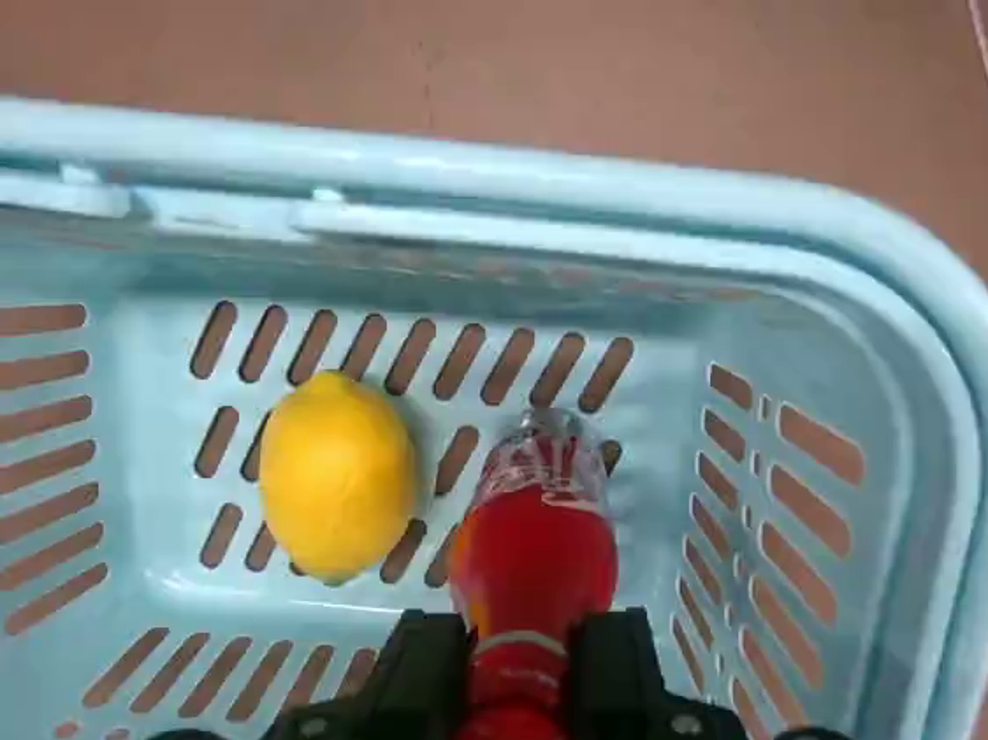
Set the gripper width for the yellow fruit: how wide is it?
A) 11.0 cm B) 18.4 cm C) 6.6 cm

C

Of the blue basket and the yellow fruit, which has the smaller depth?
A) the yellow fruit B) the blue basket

B

